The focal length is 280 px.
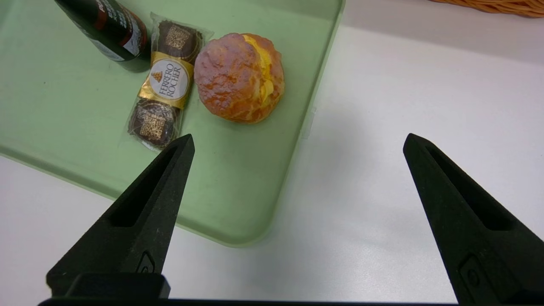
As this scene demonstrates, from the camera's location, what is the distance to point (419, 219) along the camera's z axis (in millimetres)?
226

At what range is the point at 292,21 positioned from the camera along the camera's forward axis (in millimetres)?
269

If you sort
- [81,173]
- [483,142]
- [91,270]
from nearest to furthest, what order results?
[91,270] < [483,142] < [81,173]

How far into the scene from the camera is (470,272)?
0.070 meters

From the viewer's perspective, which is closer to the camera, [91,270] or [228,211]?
[91,270]

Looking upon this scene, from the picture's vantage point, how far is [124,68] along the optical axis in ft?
0.920

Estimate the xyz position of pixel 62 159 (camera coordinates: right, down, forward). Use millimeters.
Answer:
(-220, 5, 283)

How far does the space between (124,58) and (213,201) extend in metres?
0.155

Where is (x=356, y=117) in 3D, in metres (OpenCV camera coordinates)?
(0.074, -0.033, 0.247)

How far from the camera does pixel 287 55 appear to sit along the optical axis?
264 millimetres

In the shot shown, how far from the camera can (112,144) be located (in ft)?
0.908

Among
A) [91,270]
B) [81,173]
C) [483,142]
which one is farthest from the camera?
[81,173]

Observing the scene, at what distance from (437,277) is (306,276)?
0.341ft

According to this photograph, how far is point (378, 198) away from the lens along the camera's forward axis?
23.4 centimetres

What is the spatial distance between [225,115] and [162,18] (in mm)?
118

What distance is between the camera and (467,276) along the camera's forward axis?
0.071 meters

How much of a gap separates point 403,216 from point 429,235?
2.4 centimetres

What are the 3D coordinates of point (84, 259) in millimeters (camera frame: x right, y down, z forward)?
(-44, 24, 64)

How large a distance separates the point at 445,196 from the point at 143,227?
8.7cm

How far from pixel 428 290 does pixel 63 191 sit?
351 mm

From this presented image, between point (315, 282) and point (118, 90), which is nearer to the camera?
point (315, 282)

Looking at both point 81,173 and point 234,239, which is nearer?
point 234,239

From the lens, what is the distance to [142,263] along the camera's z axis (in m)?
0.073
